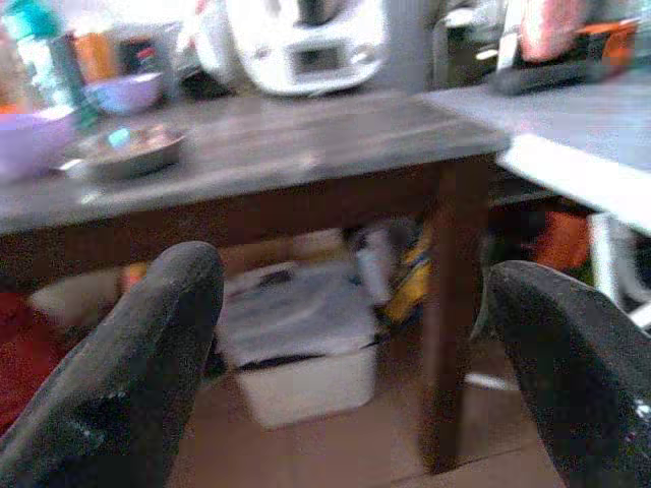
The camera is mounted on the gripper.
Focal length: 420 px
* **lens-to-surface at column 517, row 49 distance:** 0.75 m
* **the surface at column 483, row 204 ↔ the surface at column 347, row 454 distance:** 0.66 m
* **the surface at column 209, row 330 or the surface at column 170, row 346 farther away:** the surface at column 209, row 330
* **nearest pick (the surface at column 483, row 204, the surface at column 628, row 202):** the surface at column 628, row 202
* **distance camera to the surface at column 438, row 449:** 0.81 m
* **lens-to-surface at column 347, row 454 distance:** 0.91 m
